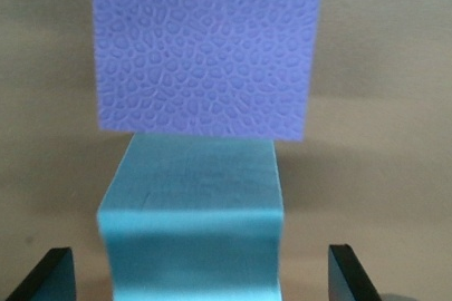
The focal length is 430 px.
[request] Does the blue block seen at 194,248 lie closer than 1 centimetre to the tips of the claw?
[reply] no
